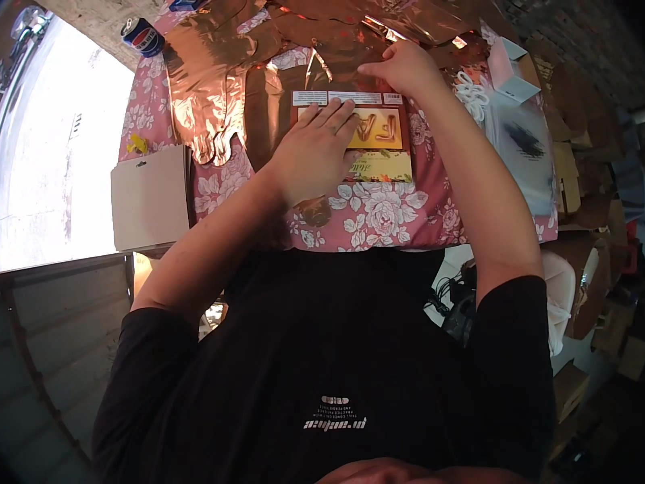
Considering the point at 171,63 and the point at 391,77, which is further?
the point at 171,63

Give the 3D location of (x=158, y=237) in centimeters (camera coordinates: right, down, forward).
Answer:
(-28.9, -0.5, 36.8)

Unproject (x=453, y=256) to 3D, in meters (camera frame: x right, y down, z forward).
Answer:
(0.458, 0.054, 0.776)

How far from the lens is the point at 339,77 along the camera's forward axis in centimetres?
36.5

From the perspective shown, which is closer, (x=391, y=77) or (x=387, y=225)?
(x=391, y=77)

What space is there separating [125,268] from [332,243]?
138.0 cm

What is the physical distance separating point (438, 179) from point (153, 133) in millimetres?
533

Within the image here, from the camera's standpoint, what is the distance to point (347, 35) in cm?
33.9

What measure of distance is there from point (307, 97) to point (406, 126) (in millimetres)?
173

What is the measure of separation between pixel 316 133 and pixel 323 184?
7.6cm

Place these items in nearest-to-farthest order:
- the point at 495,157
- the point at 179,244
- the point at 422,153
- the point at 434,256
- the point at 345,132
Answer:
the point at 495,157
the point at 179,244
the point at 345,132
the point at 422,153
the point at 434,256

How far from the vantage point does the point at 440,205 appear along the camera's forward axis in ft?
1.260

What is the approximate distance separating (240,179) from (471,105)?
1.433 feet

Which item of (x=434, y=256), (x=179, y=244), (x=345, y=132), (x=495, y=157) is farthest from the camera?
(x=434, y=256)

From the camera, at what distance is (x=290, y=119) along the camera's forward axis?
368 mm

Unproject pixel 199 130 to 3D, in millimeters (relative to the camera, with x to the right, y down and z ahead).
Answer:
(-213, -193, 362)

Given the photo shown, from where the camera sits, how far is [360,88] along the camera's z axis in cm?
37.1

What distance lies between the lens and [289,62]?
14.11 inches

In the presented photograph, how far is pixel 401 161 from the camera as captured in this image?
36.7cm

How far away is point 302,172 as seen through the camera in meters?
0.308

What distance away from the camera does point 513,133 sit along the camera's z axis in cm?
35.9

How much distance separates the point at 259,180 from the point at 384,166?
197 mm

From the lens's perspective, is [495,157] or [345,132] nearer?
[495,157]
